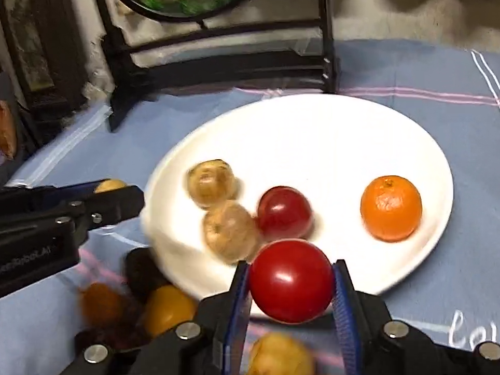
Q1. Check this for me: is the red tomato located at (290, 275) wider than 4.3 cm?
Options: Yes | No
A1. No

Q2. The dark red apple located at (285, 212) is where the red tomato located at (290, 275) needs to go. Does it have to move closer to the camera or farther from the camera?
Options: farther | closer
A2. farther

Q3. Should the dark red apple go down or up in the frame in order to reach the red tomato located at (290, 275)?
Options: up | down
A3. down

